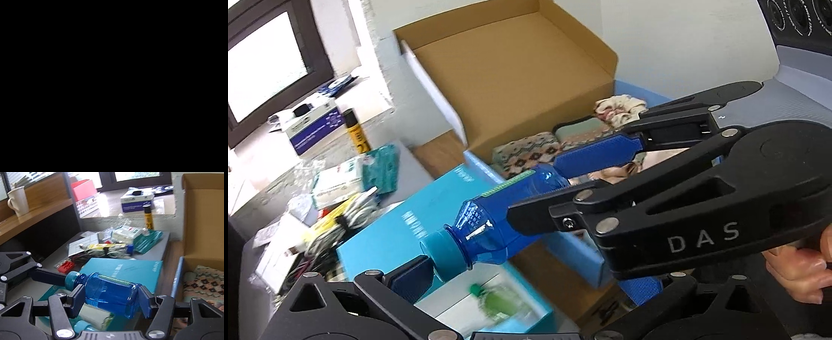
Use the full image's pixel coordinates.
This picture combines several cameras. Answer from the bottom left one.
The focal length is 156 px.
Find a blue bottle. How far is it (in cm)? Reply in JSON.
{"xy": [109, 293], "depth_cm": 13.3}
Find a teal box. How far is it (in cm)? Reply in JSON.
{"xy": [137, 272], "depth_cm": 28.4}
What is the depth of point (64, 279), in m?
0.189
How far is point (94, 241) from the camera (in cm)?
48.9
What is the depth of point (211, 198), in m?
0.375
